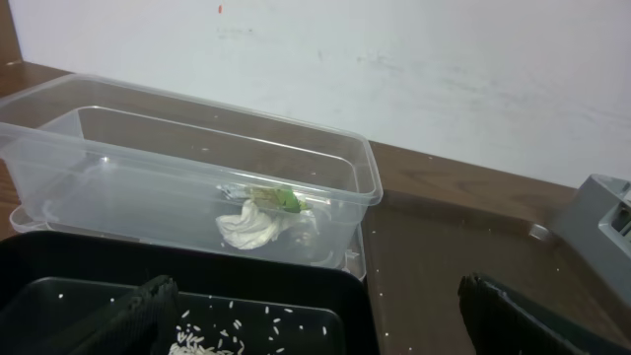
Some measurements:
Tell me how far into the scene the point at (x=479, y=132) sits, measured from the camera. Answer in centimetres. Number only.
60.3

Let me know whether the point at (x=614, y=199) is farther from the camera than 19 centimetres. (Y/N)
Y

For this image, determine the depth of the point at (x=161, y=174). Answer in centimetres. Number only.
25.4

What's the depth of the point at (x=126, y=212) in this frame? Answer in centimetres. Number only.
28.1

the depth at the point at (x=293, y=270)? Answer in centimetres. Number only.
26.3

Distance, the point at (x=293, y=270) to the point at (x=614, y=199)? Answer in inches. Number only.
16.2

